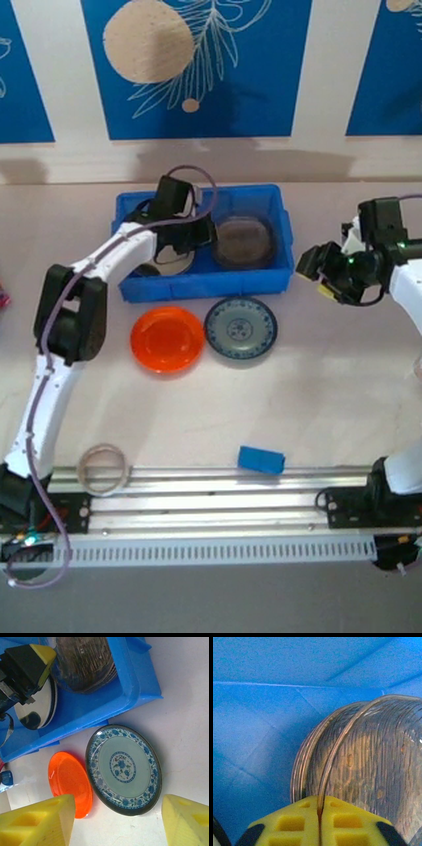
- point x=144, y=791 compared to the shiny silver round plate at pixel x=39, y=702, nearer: point x=144, y=791
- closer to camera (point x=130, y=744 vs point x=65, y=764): point x=130, y=744
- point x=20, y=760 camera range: 0.564 m
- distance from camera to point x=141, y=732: 0.252 m
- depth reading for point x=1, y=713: 0.272 m
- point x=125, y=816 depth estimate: 0.302 m
